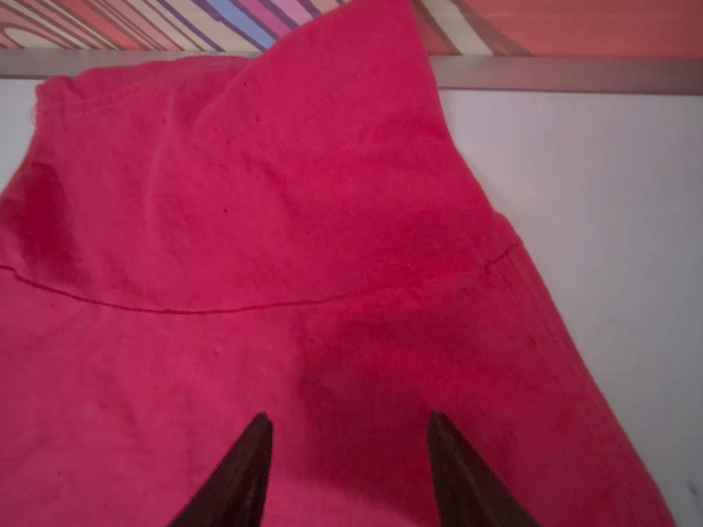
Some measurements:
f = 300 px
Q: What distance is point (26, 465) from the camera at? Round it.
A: about 12cm
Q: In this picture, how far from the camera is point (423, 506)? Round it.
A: about 10cm
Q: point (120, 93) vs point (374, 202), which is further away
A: point (120, 93)
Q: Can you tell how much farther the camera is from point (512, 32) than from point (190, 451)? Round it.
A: about 4cm
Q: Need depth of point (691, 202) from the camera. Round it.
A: about 12cm
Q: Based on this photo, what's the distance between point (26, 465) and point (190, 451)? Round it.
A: about 7cm
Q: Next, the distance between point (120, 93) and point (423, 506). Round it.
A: about 23cm
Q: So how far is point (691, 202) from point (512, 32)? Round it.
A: about 11cm
